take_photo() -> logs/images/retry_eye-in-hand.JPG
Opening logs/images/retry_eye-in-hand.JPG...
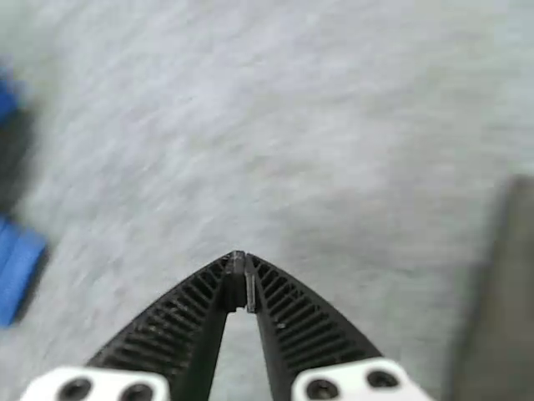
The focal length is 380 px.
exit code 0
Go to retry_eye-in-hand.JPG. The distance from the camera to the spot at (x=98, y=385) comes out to 7.1 cm.
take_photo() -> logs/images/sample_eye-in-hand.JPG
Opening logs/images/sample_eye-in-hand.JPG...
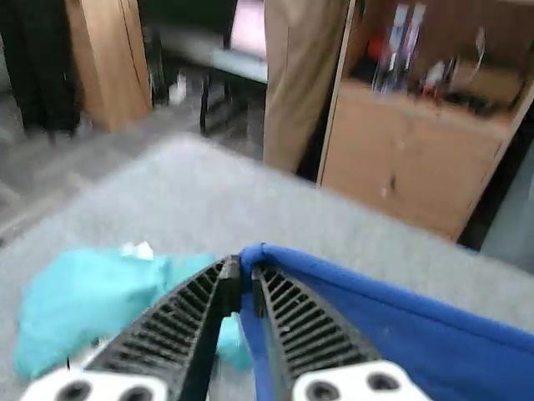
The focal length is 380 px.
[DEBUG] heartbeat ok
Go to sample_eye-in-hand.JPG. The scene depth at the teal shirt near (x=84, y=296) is 43.3 cm.
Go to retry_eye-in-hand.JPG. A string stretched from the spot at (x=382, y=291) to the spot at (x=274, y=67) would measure 11.6 cm.
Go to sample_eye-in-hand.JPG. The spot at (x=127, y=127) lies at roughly 214.9 cm from the camera.
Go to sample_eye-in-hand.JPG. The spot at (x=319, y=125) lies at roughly 146.1 cm from the camera.
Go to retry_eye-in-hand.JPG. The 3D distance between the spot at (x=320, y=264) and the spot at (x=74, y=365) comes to 11.5 cm.
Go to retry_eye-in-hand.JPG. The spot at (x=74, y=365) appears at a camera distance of 16.2 cm.
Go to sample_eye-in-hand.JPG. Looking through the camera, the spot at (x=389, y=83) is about 118.5 cm away.
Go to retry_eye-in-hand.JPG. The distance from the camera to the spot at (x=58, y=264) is 16.7 cm.
